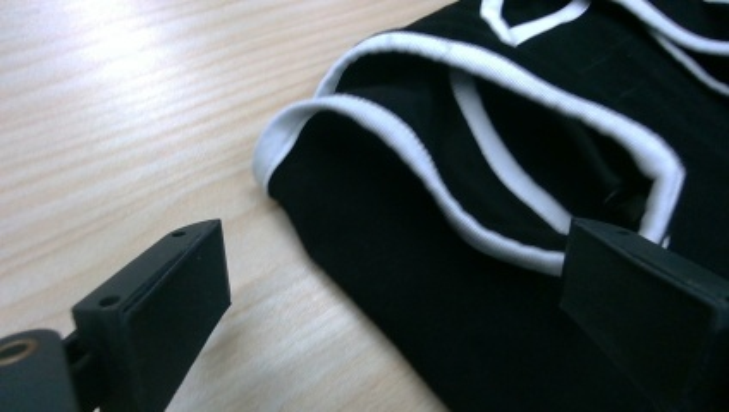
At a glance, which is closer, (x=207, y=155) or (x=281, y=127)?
(x=281, y=127)

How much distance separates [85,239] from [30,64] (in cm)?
8.9

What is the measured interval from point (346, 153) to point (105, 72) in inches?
4.40

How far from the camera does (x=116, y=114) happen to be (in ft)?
0.464

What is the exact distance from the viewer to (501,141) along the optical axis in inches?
5.14

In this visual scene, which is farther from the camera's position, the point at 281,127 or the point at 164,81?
the point at 164,81

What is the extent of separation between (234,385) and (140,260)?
1.99 inches

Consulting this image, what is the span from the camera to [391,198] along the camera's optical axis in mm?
115

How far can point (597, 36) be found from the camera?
0.204 meters

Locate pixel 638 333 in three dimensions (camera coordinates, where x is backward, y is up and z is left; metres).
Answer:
(-0.068, -0.024, -0.050)

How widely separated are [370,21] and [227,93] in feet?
0.285

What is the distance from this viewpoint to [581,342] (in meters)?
0.098

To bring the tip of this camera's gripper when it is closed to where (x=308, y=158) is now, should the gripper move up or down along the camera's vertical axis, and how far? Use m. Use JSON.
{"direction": "up", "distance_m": 0.023}

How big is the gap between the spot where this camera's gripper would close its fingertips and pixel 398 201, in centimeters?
0.9

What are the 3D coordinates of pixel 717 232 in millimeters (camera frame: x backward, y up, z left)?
(-140, -10, -134)

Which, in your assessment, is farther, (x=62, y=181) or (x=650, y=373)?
(x=62, y=181)

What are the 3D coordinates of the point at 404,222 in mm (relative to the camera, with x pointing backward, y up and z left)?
(-112, -5, -12)

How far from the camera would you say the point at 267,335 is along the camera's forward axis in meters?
0.108

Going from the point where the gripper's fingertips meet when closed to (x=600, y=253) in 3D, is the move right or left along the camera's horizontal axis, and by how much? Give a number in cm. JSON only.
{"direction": "right", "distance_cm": 3.9}

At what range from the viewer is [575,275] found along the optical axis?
0.084 metres

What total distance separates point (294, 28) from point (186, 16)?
2.02 inches

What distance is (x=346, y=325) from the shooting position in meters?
0.112

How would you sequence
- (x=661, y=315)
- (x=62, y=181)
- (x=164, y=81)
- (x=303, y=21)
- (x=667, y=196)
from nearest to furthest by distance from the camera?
(x=661, y=315) < (x=667, y=196) < (x=62, y=181) < (x=164, y=81) < (x=303, y=21)

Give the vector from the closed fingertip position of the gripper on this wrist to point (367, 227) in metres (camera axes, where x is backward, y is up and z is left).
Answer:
(-0.010, 0.000, 0.009)

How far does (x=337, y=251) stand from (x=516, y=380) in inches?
2.56

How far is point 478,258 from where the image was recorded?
10.9cm

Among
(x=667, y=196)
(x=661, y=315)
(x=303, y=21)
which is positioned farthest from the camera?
(x=303, y=21)
